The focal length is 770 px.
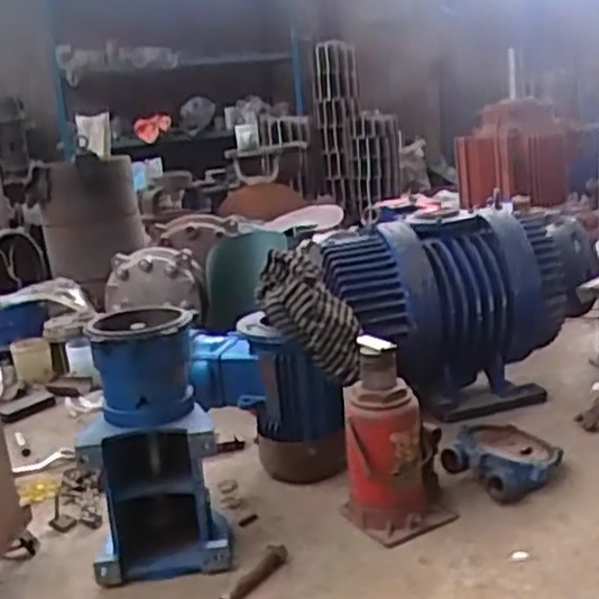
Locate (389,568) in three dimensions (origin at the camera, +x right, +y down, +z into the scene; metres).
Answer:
(0.143, 0.426, 1.217)

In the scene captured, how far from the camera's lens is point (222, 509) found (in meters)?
1.448

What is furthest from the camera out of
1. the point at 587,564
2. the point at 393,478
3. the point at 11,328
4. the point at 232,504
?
the point at 11,328

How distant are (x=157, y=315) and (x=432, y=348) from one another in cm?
66.9

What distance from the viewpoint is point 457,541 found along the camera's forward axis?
4.095ft

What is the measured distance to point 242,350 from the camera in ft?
5.067

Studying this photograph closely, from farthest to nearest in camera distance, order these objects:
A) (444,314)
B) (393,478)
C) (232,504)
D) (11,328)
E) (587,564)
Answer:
(11,328), (444,314), (232,504), (393,478), (587,564)

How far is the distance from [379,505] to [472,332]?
535mm

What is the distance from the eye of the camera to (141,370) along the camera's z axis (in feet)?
4.012

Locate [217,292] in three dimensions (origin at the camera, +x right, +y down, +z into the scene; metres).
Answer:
(-0.230, -0.020, 2.164)

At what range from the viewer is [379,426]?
127.7 cm

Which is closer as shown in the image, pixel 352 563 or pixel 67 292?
pixel 352 563

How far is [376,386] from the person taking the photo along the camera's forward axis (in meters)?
1.282

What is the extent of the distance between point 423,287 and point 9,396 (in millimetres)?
1216

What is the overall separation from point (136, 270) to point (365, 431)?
3.452 feet

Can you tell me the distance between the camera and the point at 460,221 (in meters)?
1.778

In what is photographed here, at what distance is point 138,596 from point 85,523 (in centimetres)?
28.8

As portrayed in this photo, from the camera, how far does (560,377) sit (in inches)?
74.35

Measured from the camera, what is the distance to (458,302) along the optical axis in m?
1.682

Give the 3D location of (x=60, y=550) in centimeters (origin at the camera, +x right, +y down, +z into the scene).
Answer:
(-41.9, 43.9, 135.2)

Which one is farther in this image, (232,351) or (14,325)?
(14,325)

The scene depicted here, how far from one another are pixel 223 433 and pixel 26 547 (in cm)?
50.6

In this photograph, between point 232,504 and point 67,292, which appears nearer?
point 232,504
